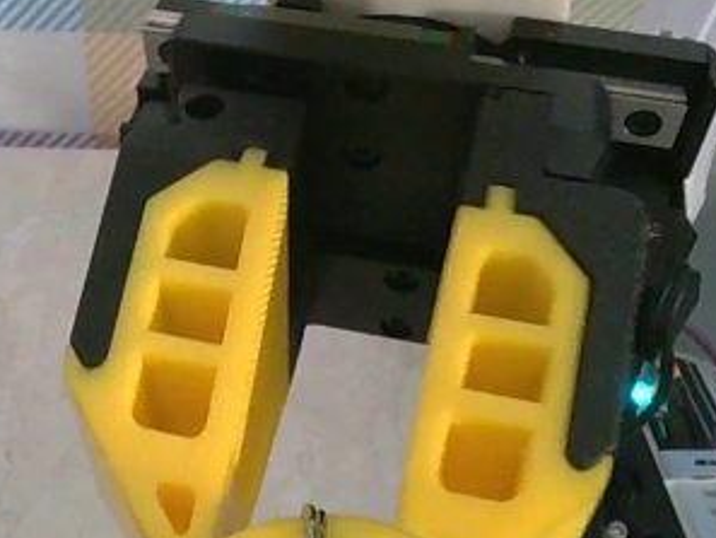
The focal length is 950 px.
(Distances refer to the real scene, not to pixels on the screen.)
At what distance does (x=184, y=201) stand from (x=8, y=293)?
47.3 cm

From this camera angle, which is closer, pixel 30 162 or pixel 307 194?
pixel 307 194

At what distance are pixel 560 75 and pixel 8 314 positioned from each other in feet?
1.56

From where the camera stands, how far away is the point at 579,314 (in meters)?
0.13

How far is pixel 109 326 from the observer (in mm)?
127

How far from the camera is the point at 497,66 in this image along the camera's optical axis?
0.14 meters

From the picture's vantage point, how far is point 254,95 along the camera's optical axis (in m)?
0.15

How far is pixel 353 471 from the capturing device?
1.570 feet

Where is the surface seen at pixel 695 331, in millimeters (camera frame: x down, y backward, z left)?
(36, -568, -198)

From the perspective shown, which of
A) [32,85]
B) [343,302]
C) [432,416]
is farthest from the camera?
[32,85]

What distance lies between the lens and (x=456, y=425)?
0.12 m

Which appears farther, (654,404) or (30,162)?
(30,162)

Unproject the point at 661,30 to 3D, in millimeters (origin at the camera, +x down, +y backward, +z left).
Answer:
(-105, -415, -133)

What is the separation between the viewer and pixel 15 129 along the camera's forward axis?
752mm

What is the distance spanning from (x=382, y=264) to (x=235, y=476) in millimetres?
58

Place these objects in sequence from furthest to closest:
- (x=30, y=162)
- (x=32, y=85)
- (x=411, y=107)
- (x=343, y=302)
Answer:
(x=32, y=85)
(x=30, y=162)
(x=343, y=302)
(x=411, y=107)

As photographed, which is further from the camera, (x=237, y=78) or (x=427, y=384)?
(x=237, y=78)

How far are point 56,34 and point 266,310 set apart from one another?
64.5 centimetres

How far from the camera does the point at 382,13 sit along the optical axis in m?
0.17

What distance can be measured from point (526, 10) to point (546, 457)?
0.08 meters

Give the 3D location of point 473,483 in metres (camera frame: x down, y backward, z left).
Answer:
(0.028, -0.127, -0.015)

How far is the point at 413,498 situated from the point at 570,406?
2.3cm

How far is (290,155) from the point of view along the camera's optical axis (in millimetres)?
140
